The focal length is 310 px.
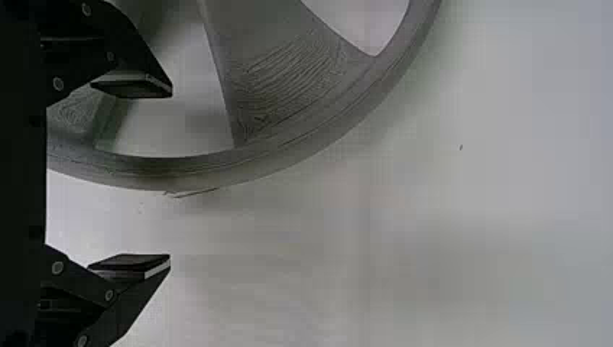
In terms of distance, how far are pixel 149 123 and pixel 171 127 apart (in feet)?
0.04

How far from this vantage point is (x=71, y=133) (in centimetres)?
16.2

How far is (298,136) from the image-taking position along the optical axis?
0.495 feet

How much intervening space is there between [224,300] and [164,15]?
0.581 feet

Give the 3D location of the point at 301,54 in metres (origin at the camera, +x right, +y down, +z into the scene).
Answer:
(-0.004, -0.070, 0.179)

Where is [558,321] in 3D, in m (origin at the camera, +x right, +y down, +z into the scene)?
(0.159, 0.092, 0.195)

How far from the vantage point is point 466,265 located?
0.20 metres

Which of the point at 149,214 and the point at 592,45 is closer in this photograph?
the point at 149,214

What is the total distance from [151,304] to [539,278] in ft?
0.79

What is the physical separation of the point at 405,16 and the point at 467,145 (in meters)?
0.09

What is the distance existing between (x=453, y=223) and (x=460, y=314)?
5.7 cm

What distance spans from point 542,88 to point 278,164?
0.19 meters

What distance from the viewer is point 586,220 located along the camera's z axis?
0.20 metres

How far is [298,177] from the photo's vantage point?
0.19 m

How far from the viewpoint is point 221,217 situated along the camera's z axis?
18.9 cm

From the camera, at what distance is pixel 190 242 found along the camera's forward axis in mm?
187

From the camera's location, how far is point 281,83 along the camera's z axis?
17.9 centimetres

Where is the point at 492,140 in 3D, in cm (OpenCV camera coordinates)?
(12.0, -2.3, 20.2)

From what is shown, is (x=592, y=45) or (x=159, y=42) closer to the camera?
(x=159, y=42)

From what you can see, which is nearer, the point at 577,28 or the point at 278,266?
the point at 278,266

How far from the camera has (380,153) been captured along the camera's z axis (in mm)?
198
